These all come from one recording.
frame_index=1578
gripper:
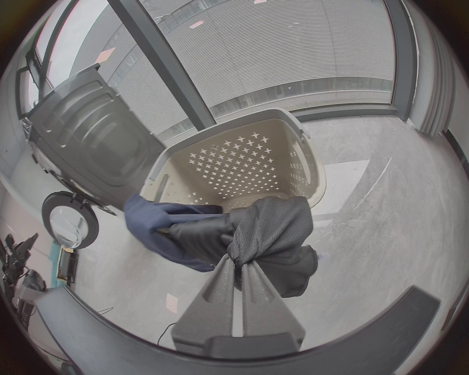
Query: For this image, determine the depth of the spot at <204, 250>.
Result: Somewhere near 0.205 m.
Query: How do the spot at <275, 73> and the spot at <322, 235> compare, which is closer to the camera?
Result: The spot at <322, 235>, by the look of it.
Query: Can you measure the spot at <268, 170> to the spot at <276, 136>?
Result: They're about 0.141 m apart.
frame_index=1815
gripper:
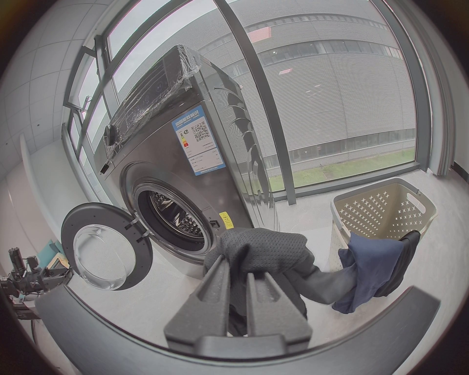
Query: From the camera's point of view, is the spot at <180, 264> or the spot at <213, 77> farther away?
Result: I think the spot at <180, 264>.
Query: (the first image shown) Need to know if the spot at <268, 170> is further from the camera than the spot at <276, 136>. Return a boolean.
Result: true
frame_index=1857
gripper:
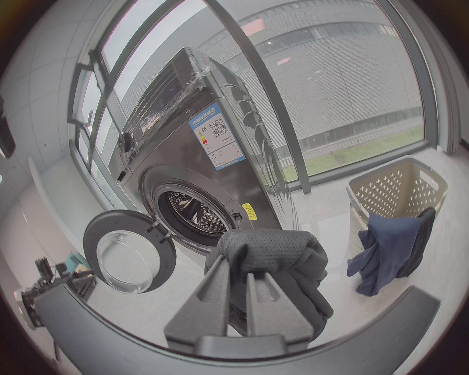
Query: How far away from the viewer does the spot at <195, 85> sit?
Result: The spot at <195, 85> sits about 0.163 m away.
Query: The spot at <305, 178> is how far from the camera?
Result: Approximately 0.857 m.
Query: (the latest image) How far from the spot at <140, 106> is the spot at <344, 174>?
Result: My estimate is 1.226 m.
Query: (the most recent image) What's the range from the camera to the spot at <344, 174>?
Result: It's 0.802 m away.
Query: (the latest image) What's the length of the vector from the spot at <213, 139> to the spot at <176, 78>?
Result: About 0.129 m, straight-line.
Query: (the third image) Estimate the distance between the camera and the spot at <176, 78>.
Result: It's 0.163 m away.
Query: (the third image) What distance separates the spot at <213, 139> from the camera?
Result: The camera is 0.219 m from the spot at <213, 139>.
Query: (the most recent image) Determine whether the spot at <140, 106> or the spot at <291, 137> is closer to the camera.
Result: The spot at <140, 106> is nearer.
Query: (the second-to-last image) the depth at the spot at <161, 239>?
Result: It's 0.476 m away.
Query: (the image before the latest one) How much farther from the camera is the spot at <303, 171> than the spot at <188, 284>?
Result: Looks like 0.327 m.
